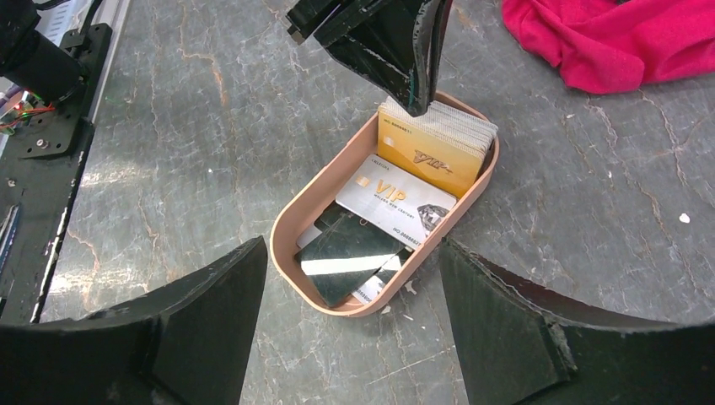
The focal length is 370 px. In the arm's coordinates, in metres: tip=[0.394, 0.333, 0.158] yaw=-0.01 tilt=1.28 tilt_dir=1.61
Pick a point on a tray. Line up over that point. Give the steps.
Tray: pixel (314, 198)
Going straight down, the gripper lands at: (379, 286)
Offset right in the image ~ -0.054 m
Offset up in the image ~ 0.076 m
Image right, in the arm's axes = (cos(yaw), sin(yaw)) = (cos(-0.01), sin(-0.01)) = (1.000, -0.010)
Image up, in the arm's axes = (-sin(yaw), cos(yaw)) = (0.010, 1.000)
Move = offset right * image right + offset up * image up = -0.054 * (1.000, -0.010) + 0.076 * (0.010, 1.000) = (-0.053, 0.077) m
Goal = tip + move = (0.394, 0.333) + (-0.053, 0.077) = (0.341, 0.410) m
Length of the move = sqrt((-0.053)**2 + 0.077**2) = 0.093 m
Lined up before the move (within 0.02 m)? 0.093 >= 0.02, so no
